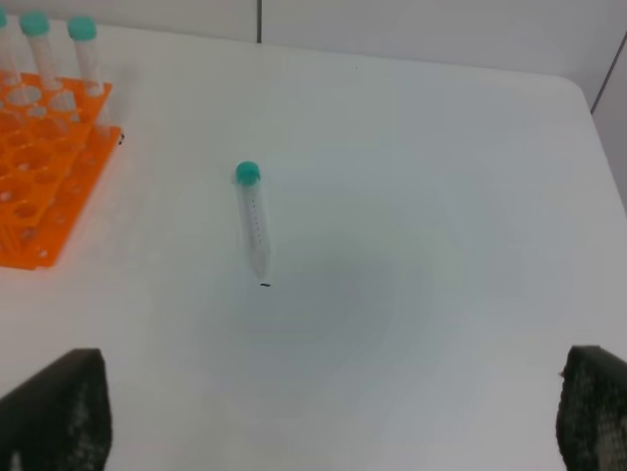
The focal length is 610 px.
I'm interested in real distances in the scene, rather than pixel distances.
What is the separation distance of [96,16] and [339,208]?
0.389 m

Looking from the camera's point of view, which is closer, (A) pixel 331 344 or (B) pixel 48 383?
(B) pixel 48 383

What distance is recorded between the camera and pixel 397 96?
656 millimetres

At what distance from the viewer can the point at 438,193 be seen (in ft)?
1.836

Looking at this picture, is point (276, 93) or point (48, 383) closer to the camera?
point (48, 383)

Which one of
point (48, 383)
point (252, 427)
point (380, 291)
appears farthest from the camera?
point (380, 291)

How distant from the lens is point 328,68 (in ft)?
2.241

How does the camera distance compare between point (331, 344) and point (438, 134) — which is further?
point (438, 134)

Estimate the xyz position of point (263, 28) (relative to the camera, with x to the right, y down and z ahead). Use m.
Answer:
(-0.056, -0.232, 0.697)

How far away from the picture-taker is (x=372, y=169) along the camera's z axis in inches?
22.65

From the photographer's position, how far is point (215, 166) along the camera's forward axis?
1.848 ft

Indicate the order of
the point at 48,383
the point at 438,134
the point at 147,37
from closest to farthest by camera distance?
the point at 48,383 < the point at 438,134 < the point at 147,37

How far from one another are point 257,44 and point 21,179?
1.103ft

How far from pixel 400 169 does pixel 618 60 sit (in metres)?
0.307

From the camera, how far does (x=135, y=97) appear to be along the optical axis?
0.622 meters

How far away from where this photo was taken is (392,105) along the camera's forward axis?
646 mm

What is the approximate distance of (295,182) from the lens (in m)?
0.557

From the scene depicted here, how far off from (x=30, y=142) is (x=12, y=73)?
0.057 meters

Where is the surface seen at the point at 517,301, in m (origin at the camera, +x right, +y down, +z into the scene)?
(0.159, 0.051, 0.484)

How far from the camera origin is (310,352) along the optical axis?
44.0cm

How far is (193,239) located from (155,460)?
0.595 ft

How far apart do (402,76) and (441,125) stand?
0.089m

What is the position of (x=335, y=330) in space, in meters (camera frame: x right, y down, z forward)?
(0.016, 0.070, 0.453)
